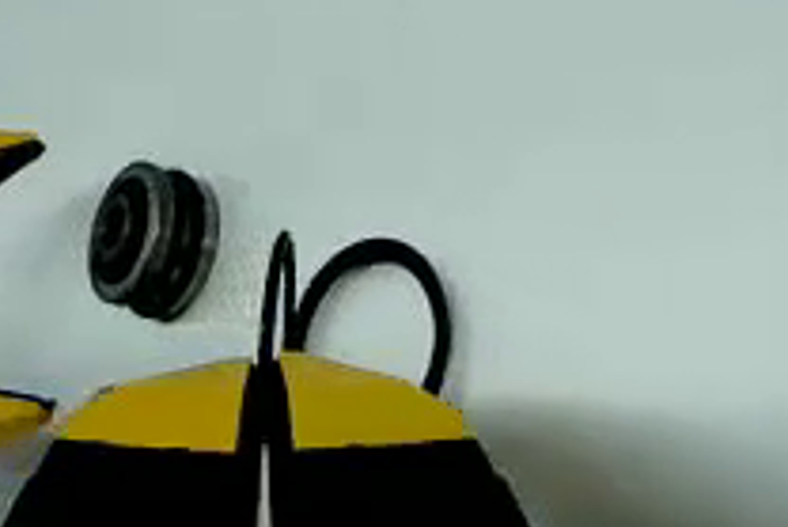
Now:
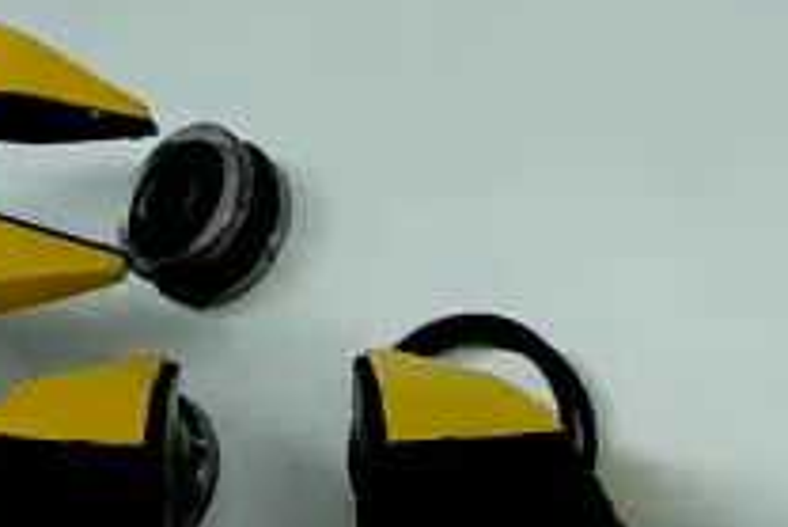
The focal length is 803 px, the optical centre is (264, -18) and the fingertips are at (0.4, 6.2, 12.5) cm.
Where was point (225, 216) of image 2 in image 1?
[154, 233]
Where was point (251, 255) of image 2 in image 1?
[192, 259]
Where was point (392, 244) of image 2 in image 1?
[293, 211]
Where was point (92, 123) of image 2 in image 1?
out of view
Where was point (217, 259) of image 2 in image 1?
[163, 270]
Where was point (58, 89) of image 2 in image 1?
out of view
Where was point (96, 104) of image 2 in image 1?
out of view
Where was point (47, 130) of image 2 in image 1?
out of view
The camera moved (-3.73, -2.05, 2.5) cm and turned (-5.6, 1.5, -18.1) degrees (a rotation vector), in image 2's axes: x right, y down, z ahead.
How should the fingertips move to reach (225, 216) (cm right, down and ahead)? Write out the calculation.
Match in image 1: (154, 233)
Lens distortion: small
With the camera's turn undone = (154, 233) rotated by (5.6, -1.5, 18.1) degrees = (76, 103)
Disparity in x = 76 - 225 = -149 px
Pixels from centre = 76 - 264 = -188 px
Depth = (focal length * move right - pixels from centre * move ahead) / disparity = (803 * (-3.73) - (-188) * 2.5) / (-149) = (-2995.19 - (-470)) / (-149) = -2525.19 / (-149) = 16.9 cm
Right of the camera: about -0.9 cm
Down from the camera: about 5.1 cm
Offset = (right, down, depth) - fingertips = (-0.9, 5.1, 16.9) - (0.4, 6.2, 12.5) = (-1.3, -1.1, 4.4) cm
Between the fingers? no
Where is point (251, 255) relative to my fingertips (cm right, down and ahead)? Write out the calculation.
Match in image 1: (192, 259)
Lens distortion: small
With the camera's turn undone = (192, 259) rotated by (5.6, -1.5, 18.1) degrees = (105, 138)
Disparity in x = 105 - 251 = -146 px
Pixels from centre = 105 - 264 = -159 px
Depth = (focal length * move right - pixels from centre * move ahead) / disparity = (803 * (-3.73) - (-159) * 2.5) / (-146) = (-2995.19 - (-397.5)) / (-146) = -2597.69 / (-146) = 17.8 cm
Right of the camera: about -0.3 cm
Down from the camera: about 6.3 cm
Offset = (right, down, depth) - fingertips = (-0.3, 6.3, 17.8) - (0.4, 6.2, 12.5) = (-0.7, 0.1, 5.3) cm
Between the fingers? no
